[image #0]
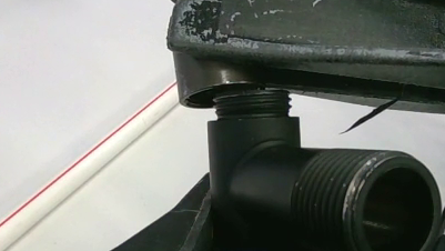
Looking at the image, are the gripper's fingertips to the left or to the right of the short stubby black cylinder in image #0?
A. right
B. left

B

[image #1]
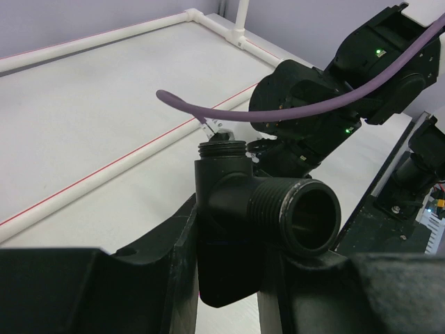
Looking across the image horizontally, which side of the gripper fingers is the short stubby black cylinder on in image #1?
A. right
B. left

A

